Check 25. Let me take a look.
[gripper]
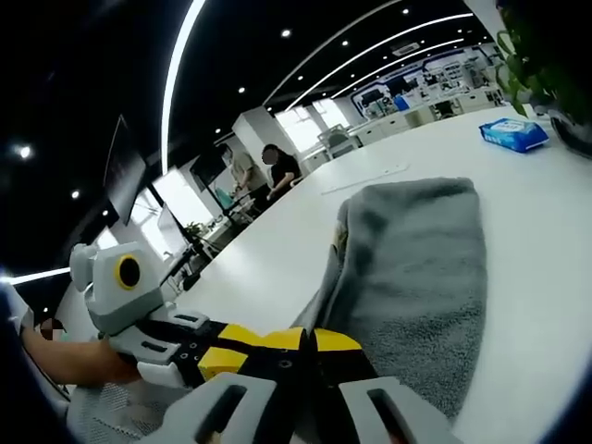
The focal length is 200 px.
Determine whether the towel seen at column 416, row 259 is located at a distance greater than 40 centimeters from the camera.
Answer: no
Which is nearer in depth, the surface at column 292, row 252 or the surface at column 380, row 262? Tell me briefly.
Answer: Looks like the surface at column 380, row 262.
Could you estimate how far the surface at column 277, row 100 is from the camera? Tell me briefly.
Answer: The surface at column 277, row 100 sits about 404.8 centimeters away.
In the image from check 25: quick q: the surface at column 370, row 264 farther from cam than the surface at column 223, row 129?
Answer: no
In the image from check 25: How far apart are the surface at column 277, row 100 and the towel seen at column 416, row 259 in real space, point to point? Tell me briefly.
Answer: Straight line: 527.8 centimeters.
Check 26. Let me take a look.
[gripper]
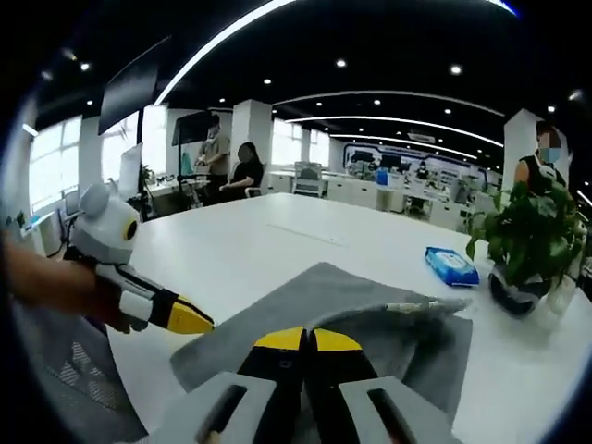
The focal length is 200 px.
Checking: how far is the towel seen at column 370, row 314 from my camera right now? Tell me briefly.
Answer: The towel seen at column 370, row 314 sits about 26.0 centimeters away.
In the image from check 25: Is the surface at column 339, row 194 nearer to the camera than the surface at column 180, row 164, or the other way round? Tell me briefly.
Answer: The surface at column 339, row 194 is closest.
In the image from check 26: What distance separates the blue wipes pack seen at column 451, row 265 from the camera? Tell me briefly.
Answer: 37.6 centimeters, roughly.
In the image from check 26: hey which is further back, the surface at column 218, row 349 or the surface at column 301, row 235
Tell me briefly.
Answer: I think the surface at column 301, row 235.
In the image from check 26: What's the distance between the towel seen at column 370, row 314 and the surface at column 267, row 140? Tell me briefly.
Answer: Best guess: 435.5 centimeters.
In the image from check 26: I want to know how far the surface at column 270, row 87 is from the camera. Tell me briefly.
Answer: Roughly 309.7 centimeters from the viewpoint.
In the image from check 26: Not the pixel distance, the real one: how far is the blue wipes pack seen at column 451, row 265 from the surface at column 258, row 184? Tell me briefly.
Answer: It's about 210.6 centimeters.
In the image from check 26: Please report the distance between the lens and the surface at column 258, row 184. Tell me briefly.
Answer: That's 215.8 centimeters.
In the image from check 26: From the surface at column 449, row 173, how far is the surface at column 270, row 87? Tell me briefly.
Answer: approx 516.7 centimeters
